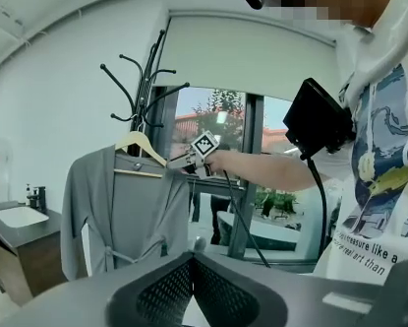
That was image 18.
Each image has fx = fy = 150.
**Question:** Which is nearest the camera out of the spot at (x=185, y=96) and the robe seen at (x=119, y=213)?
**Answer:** The robe seen at (x=119, y=213) is the nearer one.

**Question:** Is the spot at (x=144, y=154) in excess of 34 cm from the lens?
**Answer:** yes

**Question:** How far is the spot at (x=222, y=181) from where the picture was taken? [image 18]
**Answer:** Somewhere near 99.7 cm.

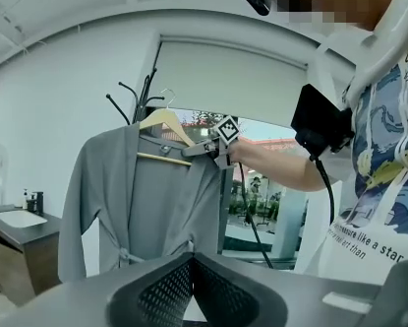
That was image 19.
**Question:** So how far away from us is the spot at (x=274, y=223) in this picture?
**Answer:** The spot at (x=274, y=223) sits about 133.5 cm away.

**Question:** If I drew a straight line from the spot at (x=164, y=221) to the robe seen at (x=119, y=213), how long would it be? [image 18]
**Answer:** Just about 17.2 cm.

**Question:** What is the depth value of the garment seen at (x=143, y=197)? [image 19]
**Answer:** That's 42.3 cm.

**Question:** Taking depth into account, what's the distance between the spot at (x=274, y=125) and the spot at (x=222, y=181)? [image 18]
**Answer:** roughly 56.7 cm

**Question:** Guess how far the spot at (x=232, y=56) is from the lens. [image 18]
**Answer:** Its depth is about 100.4 cm.

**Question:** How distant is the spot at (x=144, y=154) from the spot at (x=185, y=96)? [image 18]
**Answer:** That's roughly 74.1 cm.

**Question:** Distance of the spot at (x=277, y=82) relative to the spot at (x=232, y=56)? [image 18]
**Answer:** roughly 37.6 cm

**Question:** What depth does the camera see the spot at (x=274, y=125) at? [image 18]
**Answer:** Approximately 104.7 cm.

